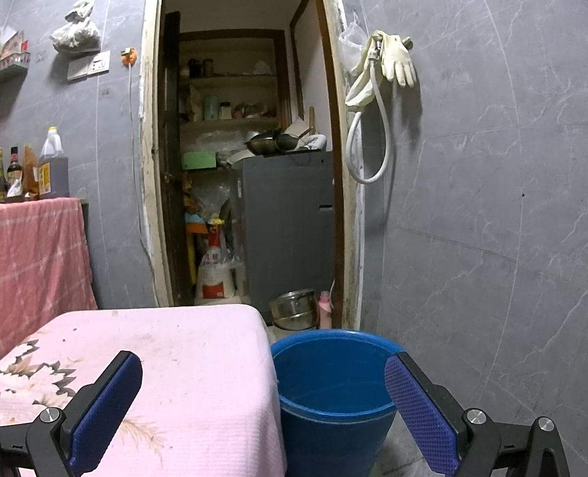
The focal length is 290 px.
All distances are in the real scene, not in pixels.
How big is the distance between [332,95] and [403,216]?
1.810 ft

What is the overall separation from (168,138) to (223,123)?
0.600m

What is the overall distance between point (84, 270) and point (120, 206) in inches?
9.70

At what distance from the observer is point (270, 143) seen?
1.537 m

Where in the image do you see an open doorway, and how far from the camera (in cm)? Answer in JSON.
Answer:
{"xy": [244, 166], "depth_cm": 129.8}

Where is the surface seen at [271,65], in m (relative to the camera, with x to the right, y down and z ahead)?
(-0.141, -1.445, 2.116)

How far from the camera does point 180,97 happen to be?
6.338 ft

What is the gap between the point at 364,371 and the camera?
54.3 cm

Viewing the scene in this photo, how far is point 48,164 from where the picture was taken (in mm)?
610

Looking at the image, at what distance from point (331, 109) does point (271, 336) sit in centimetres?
107.1

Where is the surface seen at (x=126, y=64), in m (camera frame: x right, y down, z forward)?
(-0.556, -0.637, 0.765)

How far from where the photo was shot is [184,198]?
174.0cm

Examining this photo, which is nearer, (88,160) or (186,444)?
(186,444)

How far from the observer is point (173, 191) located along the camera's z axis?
1634 mm

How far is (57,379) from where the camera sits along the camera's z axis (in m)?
0.260

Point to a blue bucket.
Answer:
(334,408)

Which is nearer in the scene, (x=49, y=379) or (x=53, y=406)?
(x=53, y=406)

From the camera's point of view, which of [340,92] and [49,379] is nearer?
[49,379]

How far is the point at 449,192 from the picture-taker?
72.7cm

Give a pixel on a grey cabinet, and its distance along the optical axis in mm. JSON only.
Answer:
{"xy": [286, 227], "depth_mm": 1402}
